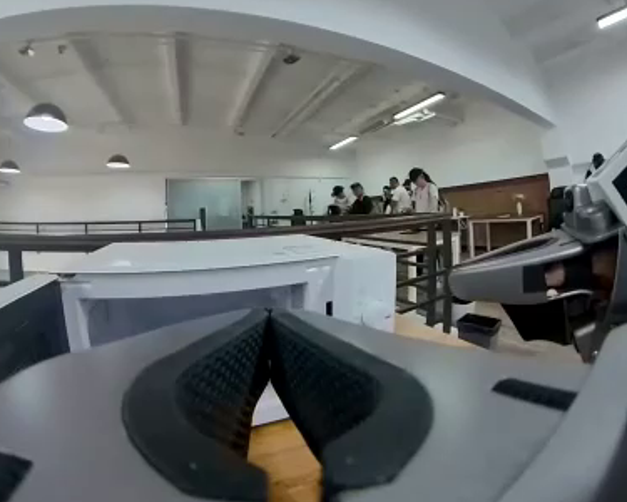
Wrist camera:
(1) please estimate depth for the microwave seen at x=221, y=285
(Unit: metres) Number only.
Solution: 0.29
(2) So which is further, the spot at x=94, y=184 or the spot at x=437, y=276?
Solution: spot at x=94, y=184
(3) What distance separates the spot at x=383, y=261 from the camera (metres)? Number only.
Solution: 0.35
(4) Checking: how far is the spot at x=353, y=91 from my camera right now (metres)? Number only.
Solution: 3.89
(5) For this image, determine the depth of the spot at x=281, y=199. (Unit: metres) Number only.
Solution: 5.12
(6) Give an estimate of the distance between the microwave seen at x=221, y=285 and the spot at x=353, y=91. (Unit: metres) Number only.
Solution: 4.66
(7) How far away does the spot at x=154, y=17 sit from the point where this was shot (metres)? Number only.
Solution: 0.75
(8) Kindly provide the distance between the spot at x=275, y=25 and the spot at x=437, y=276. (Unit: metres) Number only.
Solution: 1.98
